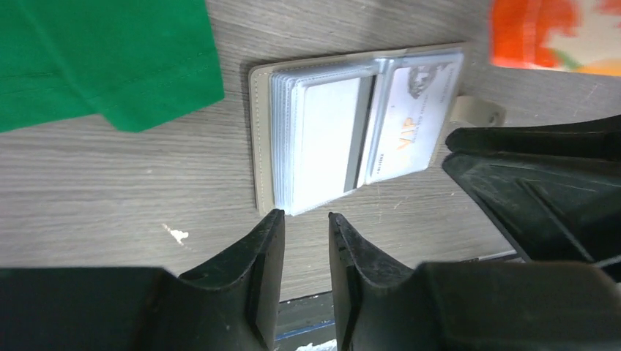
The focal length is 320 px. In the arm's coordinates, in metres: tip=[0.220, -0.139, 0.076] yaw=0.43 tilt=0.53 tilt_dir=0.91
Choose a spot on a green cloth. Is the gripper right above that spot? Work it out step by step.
Green cloth: at (110, 58)
Where the gripper would land: (259, 152)
Error right in the image: about -0.059 m
Error up in the image: about 0.068 m
Image right, in the arm's axes = (cos(yaw), sin(yaw)) = (cos(0.43), sin(0.43)) = (0.909, 0.417)
Image up, in the arm's axes = (-sin(yaw), cos(yaw)) = (-0.417, 0.909)
Move = error right * image right + error up * image up = -0.059 * (0.909, 0.417) + 0.068 * (-0.417, 0.909) = (-0.082, 0.037) m
Target = tip + move = (0.220, -0.139) + (-0.082, 0.037) = (0.138, -0.102) m
Length of the move = sqrt((-0.082)^2 + 0.037^2) = 0.090 m
Lined up (within 0.02 m)? 0.090 >= 0.02, so no
